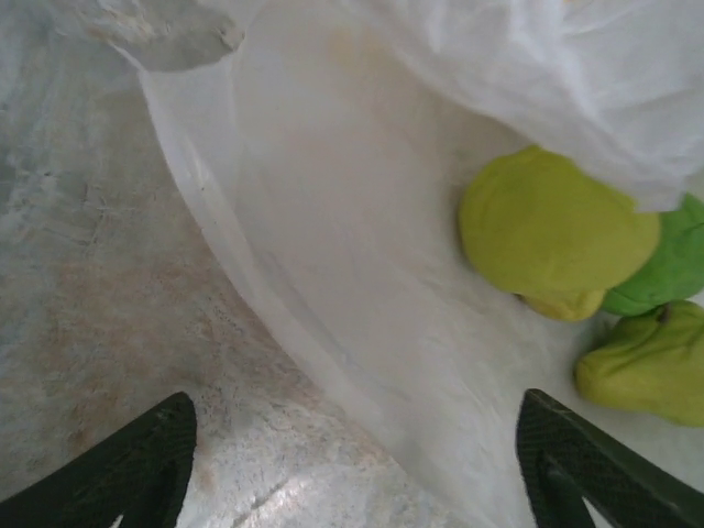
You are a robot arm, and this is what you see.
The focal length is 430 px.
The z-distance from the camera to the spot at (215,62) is 0.135 m.
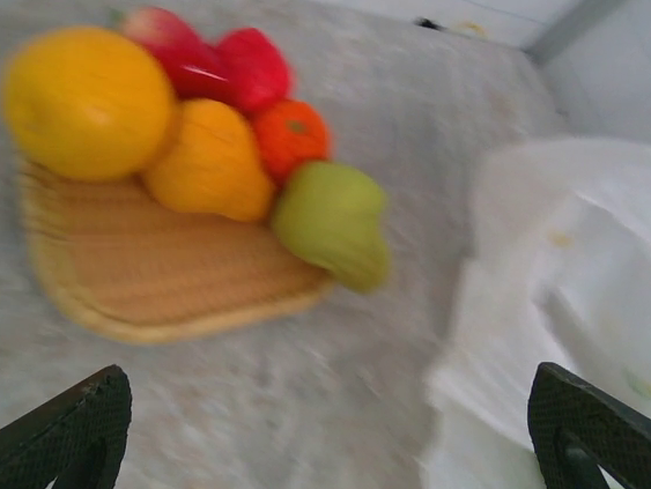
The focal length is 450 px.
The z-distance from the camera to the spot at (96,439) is 0.083 m.
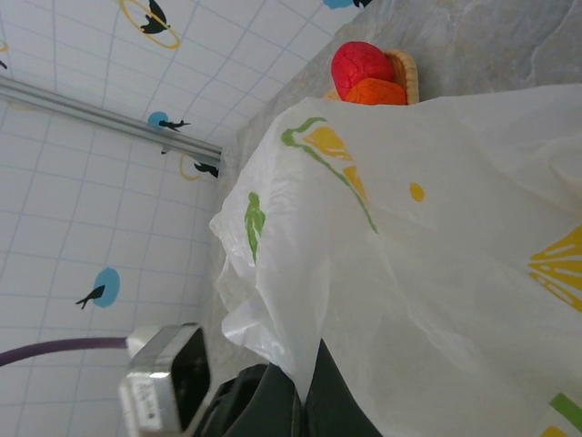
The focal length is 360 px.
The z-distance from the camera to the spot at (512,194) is 0.234 m.
